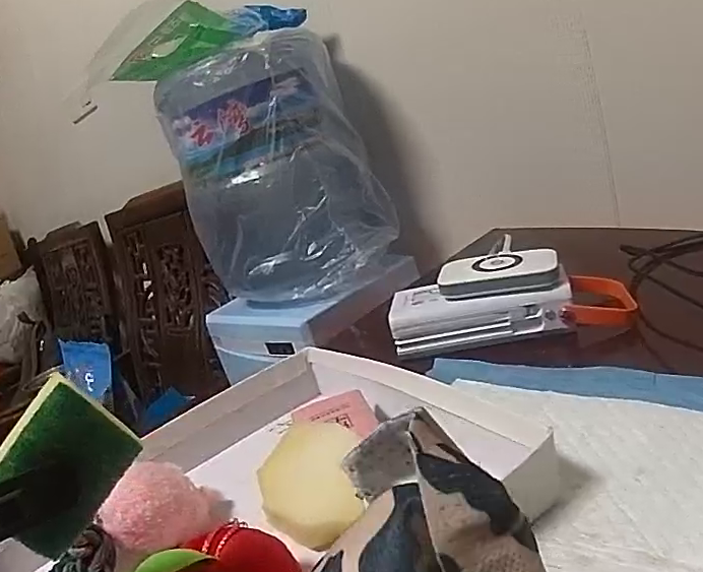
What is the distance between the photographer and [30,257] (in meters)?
2.19

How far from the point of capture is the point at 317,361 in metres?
0.48

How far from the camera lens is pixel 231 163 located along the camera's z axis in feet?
2.75

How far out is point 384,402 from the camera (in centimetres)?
42.2

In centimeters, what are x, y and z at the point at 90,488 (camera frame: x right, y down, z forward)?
(-9.8, 6.9, 20.8)

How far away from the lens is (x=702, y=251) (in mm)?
589

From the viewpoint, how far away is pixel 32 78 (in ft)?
5.63

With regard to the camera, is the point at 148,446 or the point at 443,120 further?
the point at 443,120

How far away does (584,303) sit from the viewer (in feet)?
1.67

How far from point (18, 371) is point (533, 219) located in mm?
1789

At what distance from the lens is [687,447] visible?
30.5cm

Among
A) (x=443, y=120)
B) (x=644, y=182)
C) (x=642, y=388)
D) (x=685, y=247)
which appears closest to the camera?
(x=642, y=388)

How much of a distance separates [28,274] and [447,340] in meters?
2.06

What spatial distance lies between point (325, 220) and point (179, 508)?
0.57 meters

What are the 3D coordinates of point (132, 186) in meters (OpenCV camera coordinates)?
(-0.558, -0.280, 1.547)

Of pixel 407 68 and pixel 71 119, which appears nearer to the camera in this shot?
pixel 407 68

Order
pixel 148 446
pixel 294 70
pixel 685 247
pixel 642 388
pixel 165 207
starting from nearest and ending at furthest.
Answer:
pixel 642 388 < pixel 148 446 < pixel 685 247 < pixel 294 70 < pixel 165 207

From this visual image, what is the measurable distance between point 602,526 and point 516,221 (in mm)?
650

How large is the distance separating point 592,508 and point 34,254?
230.3 centimetres

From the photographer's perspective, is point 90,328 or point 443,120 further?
point 90,328

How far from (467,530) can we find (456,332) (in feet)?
1.33

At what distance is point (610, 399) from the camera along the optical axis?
0.37m

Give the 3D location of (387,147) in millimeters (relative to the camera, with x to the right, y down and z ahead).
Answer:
(53, -220, 976)
